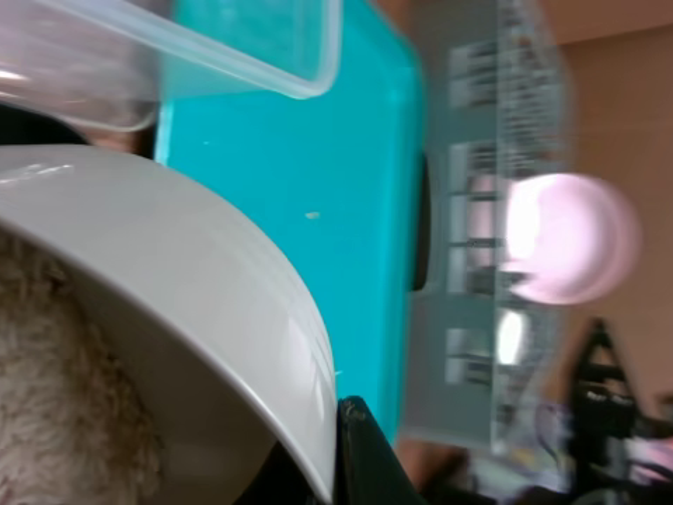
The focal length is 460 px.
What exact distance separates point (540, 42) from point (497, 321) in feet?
1.344

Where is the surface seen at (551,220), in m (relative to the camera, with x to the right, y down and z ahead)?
(0.314, -0.046, 0.663)

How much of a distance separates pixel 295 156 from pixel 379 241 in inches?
5.77

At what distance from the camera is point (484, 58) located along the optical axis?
0.446 meters

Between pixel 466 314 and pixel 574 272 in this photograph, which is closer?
pixel 466 314

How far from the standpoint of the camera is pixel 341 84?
367mm

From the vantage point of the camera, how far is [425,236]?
485 millimetres

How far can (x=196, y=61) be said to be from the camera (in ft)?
0.409

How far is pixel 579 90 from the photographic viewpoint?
967mm

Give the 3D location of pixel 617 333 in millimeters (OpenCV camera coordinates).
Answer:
(578, 166, 931)

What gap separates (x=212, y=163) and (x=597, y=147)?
3.093 feet

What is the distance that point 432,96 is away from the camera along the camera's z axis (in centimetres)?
47.1

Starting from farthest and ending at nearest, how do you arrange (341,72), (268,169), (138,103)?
(341,72) > (268,169) > (138,103)

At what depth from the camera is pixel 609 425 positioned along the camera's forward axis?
0.426 meters

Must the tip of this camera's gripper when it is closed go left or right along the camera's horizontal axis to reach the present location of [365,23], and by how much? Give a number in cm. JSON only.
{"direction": "right", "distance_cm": 2.6}

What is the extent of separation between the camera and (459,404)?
0.473 meters

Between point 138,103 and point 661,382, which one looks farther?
point 661,382

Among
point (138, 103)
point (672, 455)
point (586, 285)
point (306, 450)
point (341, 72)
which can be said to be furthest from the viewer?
point (586, 285)

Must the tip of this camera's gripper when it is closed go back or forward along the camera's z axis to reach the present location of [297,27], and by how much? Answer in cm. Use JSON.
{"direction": "forward", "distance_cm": 7.5}

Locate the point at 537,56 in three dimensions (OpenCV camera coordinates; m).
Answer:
(0.293, -0.285, 0.660)

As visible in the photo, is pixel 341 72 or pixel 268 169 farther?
pixel 341 72

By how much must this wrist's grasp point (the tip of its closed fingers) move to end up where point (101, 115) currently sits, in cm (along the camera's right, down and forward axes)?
(-10.0, -9.3, 10.0)

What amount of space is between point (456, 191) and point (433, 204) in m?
0.026

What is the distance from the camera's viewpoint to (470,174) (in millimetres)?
461

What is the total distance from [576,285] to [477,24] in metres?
0.401

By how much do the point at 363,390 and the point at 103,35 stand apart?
37.0 cm

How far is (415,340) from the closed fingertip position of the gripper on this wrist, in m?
0.412
